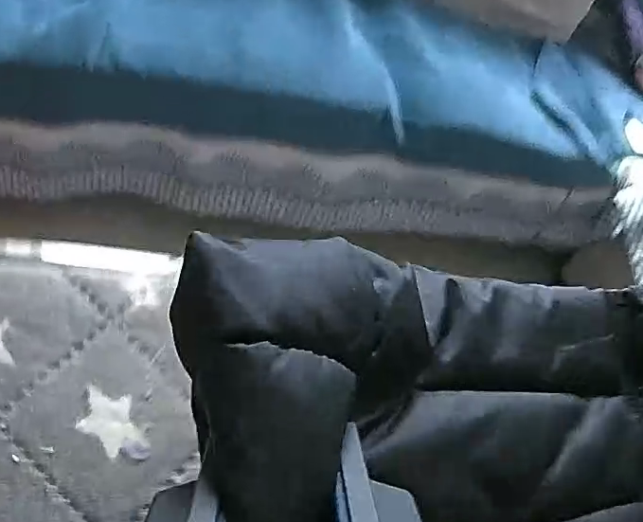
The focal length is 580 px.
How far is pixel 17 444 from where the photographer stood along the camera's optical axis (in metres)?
0.169

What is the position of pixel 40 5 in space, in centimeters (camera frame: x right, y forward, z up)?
(-53.6, 95.2, 50.3)

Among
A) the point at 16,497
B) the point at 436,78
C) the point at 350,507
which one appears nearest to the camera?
the point at 350,507

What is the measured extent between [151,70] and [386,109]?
47.8 cm

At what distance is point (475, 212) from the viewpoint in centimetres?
140.6

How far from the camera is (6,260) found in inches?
8.18

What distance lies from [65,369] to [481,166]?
1.242 meters

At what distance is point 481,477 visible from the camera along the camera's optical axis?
19.2 centimetres

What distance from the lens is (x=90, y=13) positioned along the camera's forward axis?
994 millimetres

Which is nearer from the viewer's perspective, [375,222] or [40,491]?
[40,491]

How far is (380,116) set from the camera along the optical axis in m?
1.163

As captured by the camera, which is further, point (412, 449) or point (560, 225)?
point (560, 225)

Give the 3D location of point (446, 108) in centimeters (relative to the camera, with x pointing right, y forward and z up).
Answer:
(28.4, 126.2, 34.4)

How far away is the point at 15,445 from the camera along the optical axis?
0.168 m

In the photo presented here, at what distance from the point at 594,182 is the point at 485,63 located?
436 mm

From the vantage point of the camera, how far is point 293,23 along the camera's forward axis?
123.1cm

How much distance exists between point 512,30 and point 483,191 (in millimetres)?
762

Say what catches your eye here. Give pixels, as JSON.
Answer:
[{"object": "black quilted puffer jacket", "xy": [616, 432]}]
